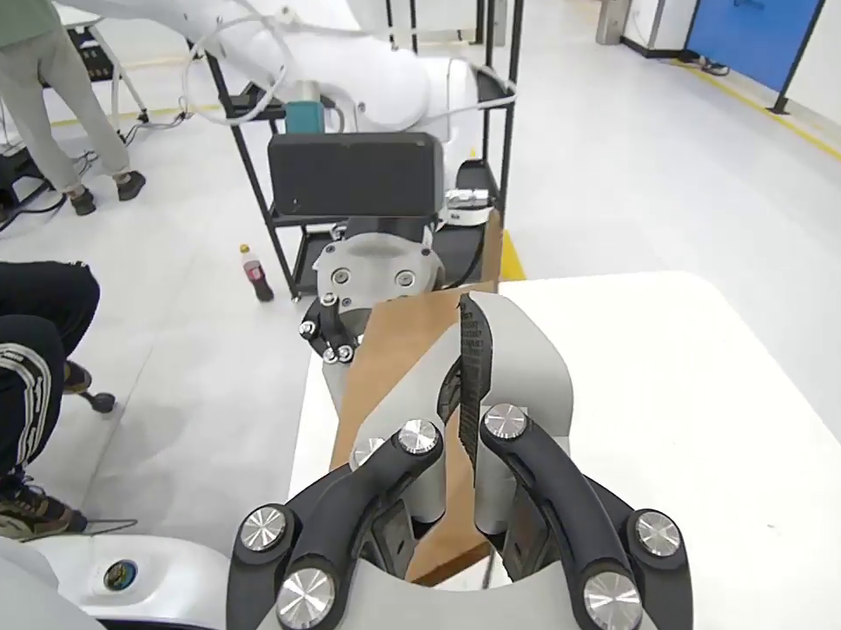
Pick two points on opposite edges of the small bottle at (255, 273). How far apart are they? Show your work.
Actual size ≈ 22.4 cm
Opposite edges: (241, 245), (269, 300)
Apparent size = √((269 - 241)² + (300 - 245)²) = 62 px
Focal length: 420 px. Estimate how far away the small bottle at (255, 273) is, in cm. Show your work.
Distance from the camera = focal length × actual size / apparent size = 420 × 22.4 / 62 = 151.7 cm
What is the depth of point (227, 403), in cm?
129.5
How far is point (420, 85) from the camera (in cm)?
27.4
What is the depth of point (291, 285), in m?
1.57
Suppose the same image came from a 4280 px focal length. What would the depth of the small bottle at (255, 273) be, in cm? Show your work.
Distance from the camera = focal length × actual size / apparent size = 4280 × 22.4 / 62 = 1546.3 cm
